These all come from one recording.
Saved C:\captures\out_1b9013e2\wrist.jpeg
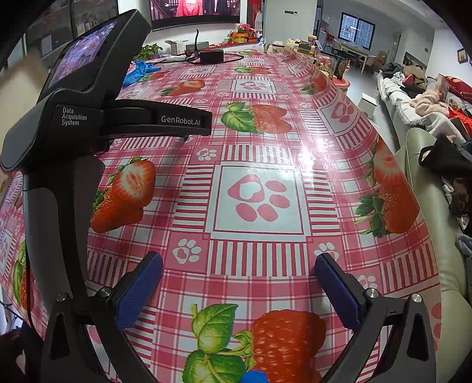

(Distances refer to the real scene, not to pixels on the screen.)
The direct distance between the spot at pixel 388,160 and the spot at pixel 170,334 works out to 20.8 cm.
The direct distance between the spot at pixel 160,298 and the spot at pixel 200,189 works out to 8.6 cm.
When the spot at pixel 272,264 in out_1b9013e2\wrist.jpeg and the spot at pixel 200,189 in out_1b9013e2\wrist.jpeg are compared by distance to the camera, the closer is the spot at pixel 272,264 in out_1b9013e2\wrist.jpeg.
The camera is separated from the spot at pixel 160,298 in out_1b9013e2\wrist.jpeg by 9.3 cm.
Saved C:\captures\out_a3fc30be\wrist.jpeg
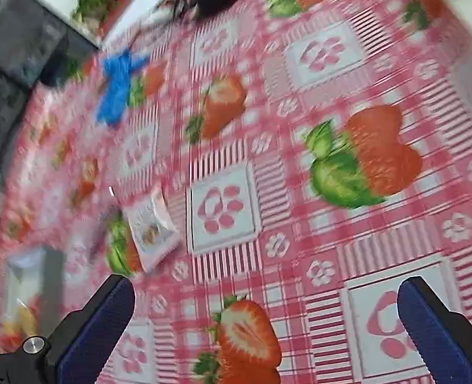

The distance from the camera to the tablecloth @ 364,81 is 23.8 cm.
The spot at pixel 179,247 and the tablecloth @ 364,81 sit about 22.0 cm from each other.
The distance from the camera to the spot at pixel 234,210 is 26.9 cm.
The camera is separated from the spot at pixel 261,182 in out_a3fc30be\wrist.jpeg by 26.3 cm.
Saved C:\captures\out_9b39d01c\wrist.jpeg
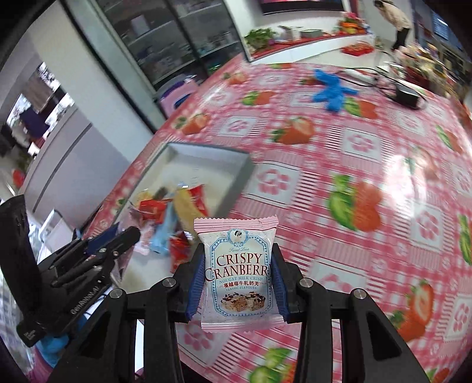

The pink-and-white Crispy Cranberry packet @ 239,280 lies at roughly 9.9 cm from the camera.
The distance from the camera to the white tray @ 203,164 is 32.4 cm.
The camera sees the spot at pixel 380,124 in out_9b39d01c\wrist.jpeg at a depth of 24.4 cm.
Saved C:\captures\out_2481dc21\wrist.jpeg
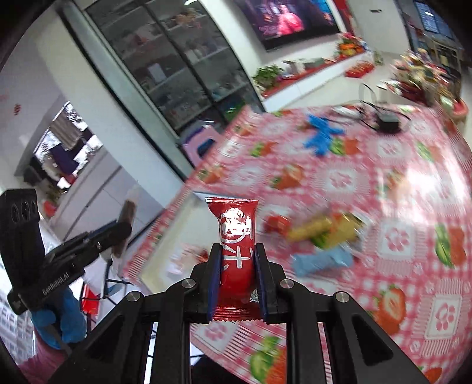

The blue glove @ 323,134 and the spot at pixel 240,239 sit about 43.0 cm from each other.
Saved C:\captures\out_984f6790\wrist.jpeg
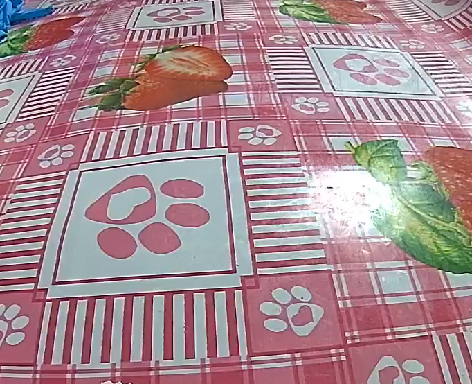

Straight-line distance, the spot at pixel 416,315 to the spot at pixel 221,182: 8.8 cm.
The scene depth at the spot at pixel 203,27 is 30.2 cm.
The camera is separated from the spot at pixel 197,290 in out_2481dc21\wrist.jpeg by 7.6 cm.
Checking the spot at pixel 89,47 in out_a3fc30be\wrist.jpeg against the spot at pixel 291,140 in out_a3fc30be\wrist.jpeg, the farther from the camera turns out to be the spot at pixel 89,47 in out_a3fc30be\wrist.jpeg.
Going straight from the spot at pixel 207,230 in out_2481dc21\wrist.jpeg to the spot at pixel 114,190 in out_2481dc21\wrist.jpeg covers 126.9 cm.
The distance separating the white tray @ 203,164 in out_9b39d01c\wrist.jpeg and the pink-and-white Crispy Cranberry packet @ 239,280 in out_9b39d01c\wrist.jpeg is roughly 26.0 cm.
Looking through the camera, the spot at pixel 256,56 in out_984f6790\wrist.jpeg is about 26.0 cm away.
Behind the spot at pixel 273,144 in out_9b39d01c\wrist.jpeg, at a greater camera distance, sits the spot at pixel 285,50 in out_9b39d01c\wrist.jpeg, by 107.9 cm.
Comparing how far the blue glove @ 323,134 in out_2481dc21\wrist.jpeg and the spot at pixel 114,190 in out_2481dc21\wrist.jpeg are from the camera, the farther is the spot at pixel 114,190 in out_2481dc21\wrist.jpeg.
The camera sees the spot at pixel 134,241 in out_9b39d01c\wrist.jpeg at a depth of 15.8 cm.
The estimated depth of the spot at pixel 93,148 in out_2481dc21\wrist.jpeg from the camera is 139.1 cm.
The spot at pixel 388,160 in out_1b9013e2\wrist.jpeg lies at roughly 11.5 cm from the camera.
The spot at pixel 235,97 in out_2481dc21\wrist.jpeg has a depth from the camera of 156.6 cm.
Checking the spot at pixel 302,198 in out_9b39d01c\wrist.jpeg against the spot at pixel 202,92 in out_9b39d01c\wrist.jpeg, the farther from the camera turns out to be the spot at pixel 202,92 in out_9b39d01c\wrist.jpeg.
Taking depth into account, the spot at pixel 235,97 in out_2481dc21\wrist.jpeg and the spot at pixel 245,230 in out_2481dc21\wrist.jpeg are 178.3 cm apart.
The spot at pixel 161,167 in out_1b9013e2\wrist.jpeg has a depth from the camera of 15.5 cm.
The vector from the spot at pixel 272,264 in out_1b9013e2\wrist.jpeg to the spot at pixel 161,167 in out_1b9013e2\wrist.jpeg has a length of 12.5 cm.
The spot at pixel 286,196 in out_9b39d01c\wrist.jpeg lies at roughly 24.2 cm from the camera.
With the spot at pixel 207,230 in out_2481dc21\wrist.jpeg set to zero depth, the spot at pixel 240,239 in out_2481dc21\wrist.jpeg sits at -31.1 cm.
